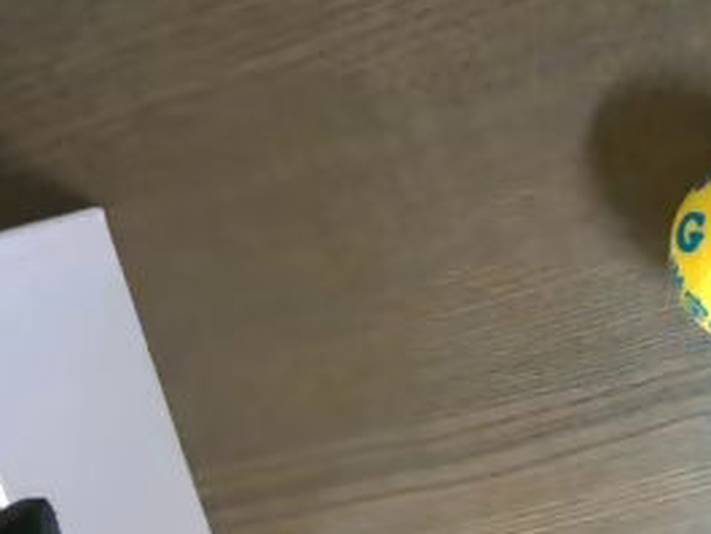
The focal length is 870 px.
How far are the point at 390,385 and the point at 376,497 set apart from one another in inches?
1.89

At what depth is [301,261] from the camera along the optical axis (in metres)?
0.34

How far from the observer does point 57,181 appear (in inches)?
14.09

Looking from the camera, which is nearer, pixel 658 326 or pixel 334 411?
pixel 658 326

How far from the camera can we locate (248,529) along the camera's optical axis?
371mm

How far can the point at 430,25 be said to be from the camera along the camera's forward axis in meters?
0.32

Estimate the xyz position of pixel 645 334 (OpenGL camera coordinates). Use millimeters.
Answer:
(110, -26, -320)

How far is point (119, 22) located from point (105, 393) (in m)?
0.14

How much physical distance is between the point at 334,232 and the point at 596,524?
0.15 m

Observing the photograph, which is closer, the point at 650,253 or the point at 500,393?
the point at 650,253

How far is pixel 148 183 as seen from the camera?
0.35 meters

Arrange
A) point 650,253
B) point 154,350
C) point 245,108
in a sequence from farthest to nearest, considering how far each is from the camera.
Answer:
1. point 154,350
2. point 245,108
3. point 650,253

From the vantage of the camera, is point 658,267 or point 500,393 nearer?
point 658,267

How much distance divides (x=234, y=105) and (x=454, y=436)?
6.02 inches

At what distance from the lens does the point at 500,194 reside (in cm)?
32.1

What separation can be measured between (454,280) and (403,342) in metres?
0.03

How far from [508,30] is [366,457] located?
0.574 ft

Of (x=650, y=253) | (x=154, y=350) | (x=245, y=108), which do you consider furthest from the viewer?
(x=154, y=350)

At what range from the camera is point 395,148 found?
1.070 feet

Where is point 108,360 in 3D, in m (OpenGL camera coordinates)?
(-0.088, -0.034, -0.336)

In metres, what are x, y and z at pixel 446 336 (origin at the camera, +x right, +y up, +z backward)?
(0.036, -0.027, -0.337)

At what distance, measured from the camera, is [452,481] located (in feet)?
1.14

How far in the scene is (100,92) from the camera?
0.35 meters
